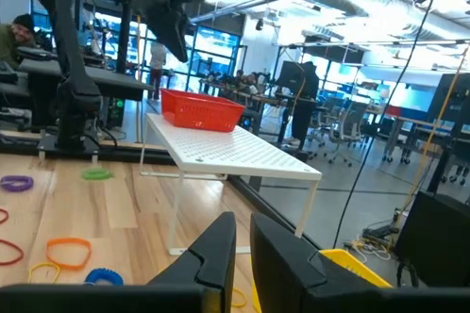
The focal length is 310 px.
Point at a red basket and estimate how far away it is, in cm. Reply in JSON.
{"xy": [194, 111], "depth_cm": 58.8}
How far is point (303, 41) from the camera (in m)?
4.25
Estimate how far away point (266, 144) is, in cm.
58.7
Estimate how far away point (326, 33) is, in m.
4.19
